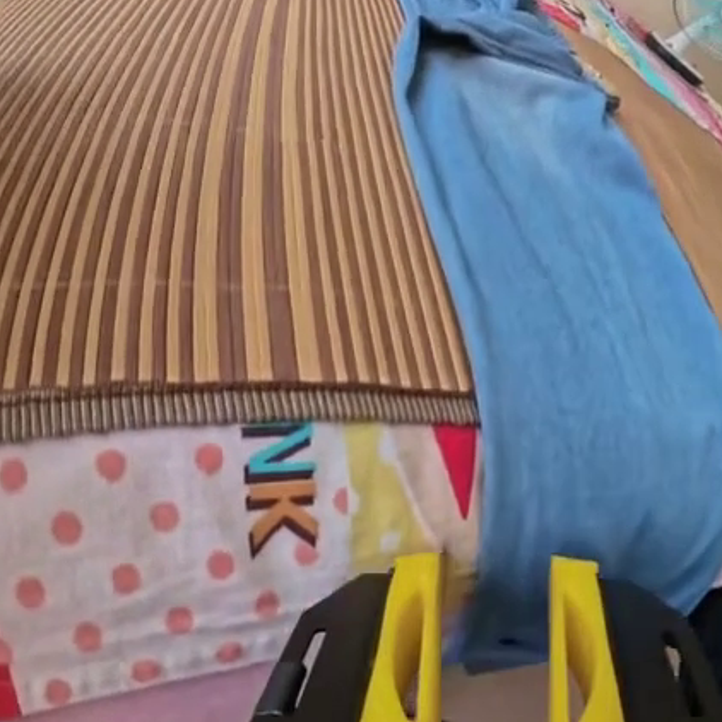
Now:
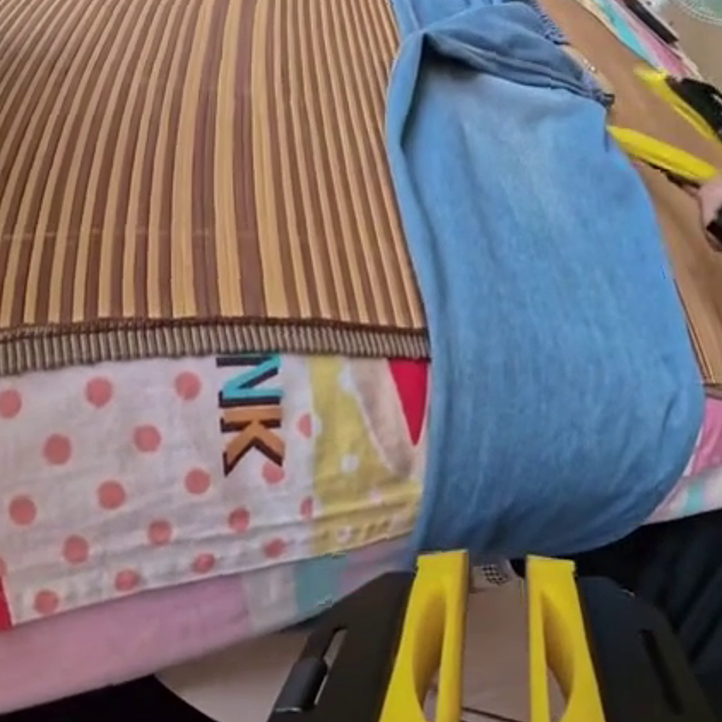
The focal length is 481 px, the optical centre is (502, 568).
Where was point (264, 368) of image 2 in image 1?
[295, 439]
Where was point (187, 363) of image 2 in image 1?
[209, 433]
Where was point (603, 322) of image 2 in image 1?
[656, 378]
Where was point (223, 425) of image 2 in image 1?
[249, 502]
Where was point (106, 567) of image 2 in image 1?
[122, 656]
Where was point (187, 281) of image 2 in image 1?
[210, 341]
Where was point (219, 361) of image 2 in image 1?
[245, 432]
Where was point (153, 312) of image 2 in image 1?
[172, 375]
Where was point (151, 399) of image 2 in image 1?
[169, 473]
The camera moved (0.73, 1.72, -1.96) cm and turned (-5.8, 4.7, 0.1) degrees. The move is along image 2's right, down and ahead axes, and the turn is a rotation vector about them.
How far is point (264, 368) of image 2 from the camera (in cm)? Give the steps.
In image 1: (295, 439)
Lens distortion: too large to triangulate
Depth ≈ 16.6 cm
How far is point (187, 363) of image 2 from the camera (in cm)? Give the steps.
In image 1: (209, 433)
Lens distortion: too large to triangulate
Depth ≈ 14.5 cm
